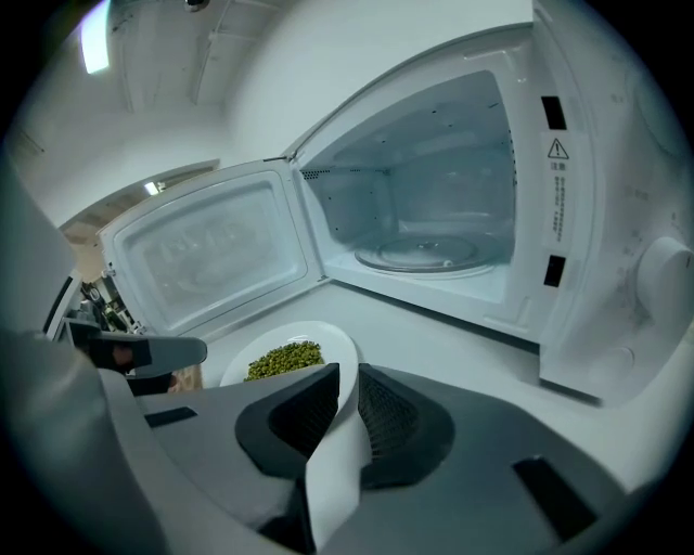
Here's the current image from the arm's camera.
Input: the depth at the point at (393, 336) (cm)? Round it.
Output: 17 cm.
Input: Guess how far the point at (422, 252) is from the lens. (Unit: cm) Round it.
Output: 25 cm.
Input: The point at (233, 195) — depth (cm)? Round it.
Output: 20 cm.
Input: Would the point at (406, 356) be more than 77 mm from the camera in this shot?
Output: Yep.
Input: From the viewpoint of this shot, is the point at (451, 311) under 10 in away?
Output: Yep.
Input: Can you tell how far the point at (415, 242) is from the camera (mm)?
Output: 302 mm.
